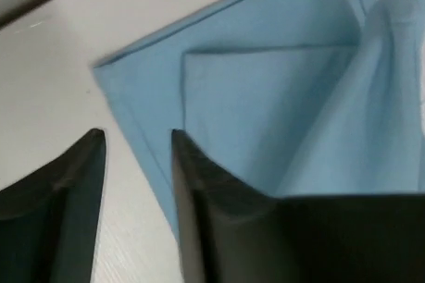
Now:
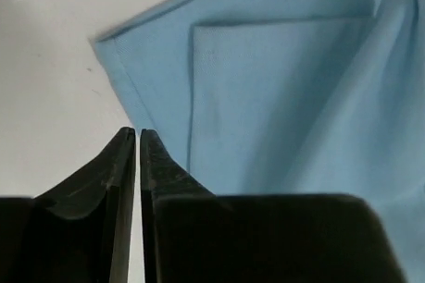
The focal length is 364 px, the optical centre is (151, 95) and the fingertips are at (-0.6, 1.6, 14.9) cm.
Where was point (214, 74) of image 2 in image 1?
[205, 99]
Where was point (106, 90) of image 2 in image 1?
[104, 110]
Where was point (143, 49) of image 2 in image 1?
[138, 74]
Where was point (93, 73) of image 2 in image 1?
[92, 95]
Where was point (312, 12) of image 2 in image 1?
[301, 41]
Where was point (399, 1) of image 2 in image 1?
[375, 33]
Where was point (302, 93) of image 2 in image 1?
[290, 118]
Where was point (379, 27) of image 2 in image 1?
[358, 56]
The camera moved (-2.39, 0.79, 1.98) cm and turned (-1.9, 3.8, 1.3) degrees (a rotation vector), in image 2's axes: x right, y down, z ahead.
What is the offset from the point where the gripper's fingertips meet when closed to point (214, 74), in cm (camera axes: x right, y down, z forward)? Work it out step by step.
Match in image 1: (205, 99)
Lens distortion: small
With the camera's turn undone = (205, 99) rotated by (1.9, -3.8, -1.3) degrees = (180, 86)
Shift in x = 180 − 214 = -34 px
Pixels from centre = 180 − 151 = 29 px
Depth = (focal length × move right − pixels from centre × move ahead) ÷ shift = (364 × (-2.39) − 29 × 1.98) ÷ (-34) = (-869.96 − 57.42) ÷ (-34) = -927.38 ÷ (-34) = 27.3 cm
Right of the camera = (x − centre x) × depth ÷ focal length = (214 − 151) × 27.3 ÷ 364 = 4.7 cm
Down from the camera = (y − centre y) × depth ÷ focal length = (74 − 95) × 27.3 ÷ 364 = -1.6 cm
Offset = (right, down, depth) − fingertips = (4.7, -1.6, 27.3) − (-0.6, 1.6, 14.9) = (5.3, -3.2, 12.4) cm
Is that point where the fingertips would close? no
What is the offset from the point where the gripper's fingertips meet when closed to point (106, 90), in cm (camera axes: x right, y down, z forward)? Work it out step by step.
Match in image 1: (104, 110)
Lens distortion: small
With the camera's turn undone = (104, 110) rotated by (1.9, -3.8, -1.3) degrees = (79, 99)
Shift in x = 79 − 106 = -27 px
Pixels from centre = 79 − 151 = -72 px
Depth = (focal length × move right − pixels from centre × move ahead) ÷ shift = (364 × (-2.39) − (-72) × 1.98) ÷ (-27) = (-869.96 − (-142.56)) ÷ (-27) = -727.4 ÷ (-27) = 26.9 cm
Right of the camera = (x − centre x) × depth ÷ focal length = (106 − 151) × 26.9 ÷ 364 = -3.3 cm
Down from the camera = (y − centre y) × depth ÷ focal length = (90 − 95) × 26.9 ÷ 364 = -0.4 cm
Offset = (right, down, depth) − fingertips = (-3.3, -0.4, 26.9) − (-0.6, 1.6, 14.9) = (-2.7, -2.0, 12.0) cm
Is that point where the fingertips would close? no
